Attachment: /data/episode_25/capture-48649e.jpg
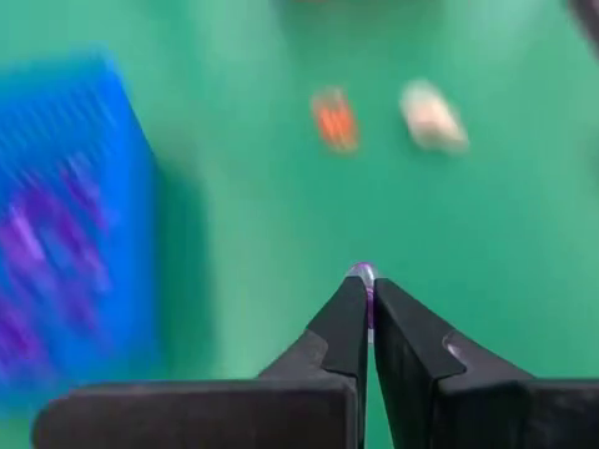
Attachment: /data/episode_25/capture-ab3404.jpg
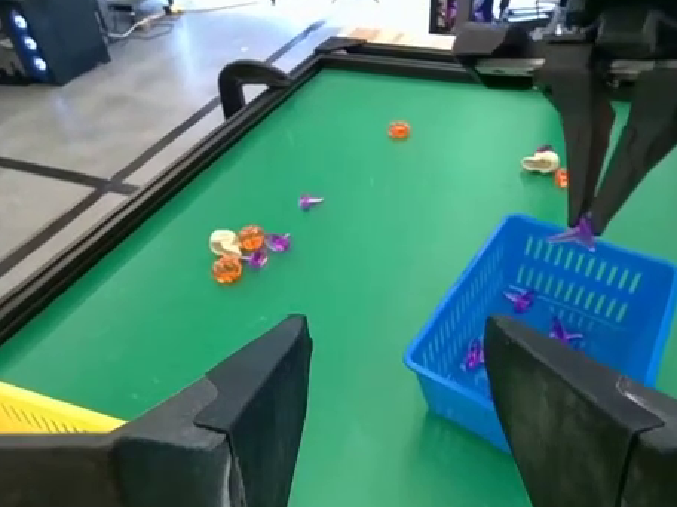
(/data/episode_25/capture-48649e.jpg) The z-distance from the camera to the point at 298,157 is 23 centimeters.
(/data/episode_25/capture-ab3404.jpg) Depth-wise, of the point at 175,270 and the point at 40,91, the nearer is the point at 175,270.
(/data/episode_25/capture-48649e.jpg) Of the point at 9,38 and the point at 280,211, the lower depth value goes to the point at 280,211.
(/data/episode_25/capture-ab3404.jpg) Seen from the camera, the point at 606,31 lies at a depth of 23 centimeters.
